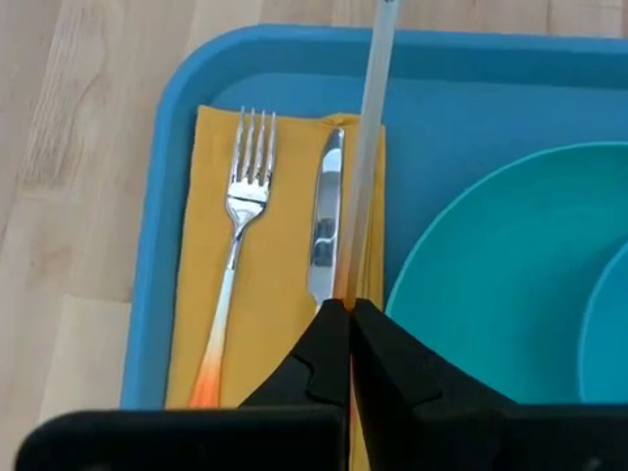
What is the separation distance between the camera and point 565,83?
0.880ft

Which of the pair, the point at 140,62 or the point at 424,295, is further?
the point at 140,62

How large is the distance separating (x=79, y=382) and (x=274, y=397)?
0.24 metres

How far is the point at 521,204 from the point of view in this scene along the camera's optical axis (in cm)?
24.6

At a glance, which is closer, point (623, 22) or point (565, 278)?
point (565, 278)

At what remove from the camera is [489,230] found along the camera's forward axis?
24.7cm

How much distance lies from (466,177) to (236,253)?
0.15 metres

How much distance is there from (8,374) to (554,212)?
33.8cm

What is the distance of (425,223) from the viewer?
0.854ft

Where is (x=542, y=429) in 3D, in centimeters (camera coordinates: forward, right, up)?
(3.6, 1.9, -1.6)

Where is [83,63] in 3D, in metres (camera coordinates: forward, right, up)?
(0.282, -0.156, 0.116)

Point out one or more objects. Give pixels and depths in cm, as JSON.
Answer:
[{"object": "fork", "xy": [241, 208], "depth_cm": 25.0}, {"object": "yellow napkin", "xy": [208, 249], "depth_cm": 24.9}, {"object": "knife", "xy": [327, 208], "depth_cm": 25.0}]

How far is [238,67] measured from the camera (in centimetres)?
26.8

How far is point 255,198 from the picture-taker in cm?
25.2

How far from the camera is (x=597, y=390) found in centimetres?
22.2

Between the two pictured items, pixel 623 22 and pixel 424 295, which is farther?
pixel 623 22

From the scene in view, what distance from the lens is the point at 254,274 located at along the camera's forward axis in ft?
0.81

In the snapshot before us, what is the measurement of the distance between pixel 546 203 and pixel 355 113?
12.5cm
